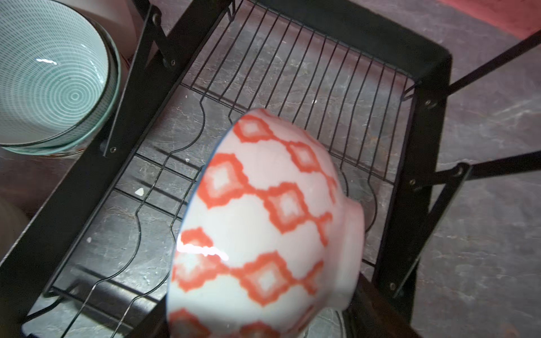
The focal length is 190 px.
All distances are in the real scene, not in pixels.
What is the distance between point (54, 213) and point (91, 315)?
4.27 inches

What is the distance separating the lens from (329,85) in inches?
10.42

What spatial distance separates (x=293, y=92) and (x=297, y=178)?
0.707ft

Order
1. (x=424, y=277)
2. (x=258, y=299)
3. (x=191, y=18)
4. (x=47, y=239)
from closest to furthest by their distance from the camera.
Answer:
(x=258, y=299) → (x=47, y=239) → (x=191, y=18) → (x=424, y=277)

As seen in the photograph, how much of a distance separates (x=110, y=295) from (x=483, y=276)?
0.423 meters

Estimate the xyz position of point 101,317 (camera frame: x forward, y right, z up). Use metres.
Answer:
(0.183, -0.163, -0.134)

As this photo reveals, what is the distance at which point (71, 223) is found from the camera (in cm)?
15.9

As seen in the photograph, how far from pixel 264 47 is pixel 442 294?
36.8 centimetres

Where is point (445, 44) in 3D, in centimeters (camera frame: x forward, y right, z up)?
(31.7, 29.2, 19.4)

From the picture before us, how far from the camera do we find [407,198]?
0.200m

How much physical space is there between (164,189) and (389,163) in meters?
0.283

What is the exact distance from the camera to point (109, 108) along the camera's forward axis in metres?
0.149

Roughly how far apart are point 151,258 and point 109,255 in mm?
41

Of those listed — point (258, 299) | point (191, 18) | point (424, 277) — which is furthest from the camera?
point (424, 277)

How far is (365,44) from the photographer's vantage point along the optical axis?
0.248 meters

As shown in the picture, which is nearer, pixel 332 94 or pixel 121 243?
pixel 121 243

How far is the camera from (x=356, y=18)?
22.7 cm

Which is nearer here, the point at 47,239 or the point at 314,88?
the point at 47,239

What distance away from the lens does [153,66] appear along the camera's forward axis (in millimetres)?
170

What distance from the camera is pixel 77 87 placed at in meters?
0.181

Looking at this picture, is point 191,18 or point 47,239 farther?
point 191,18

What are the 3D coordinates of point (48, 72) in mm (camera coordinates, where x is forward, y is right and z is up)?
(175, -211, 86)

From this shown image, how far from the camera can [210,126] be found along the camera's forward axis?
23.4 centimetres
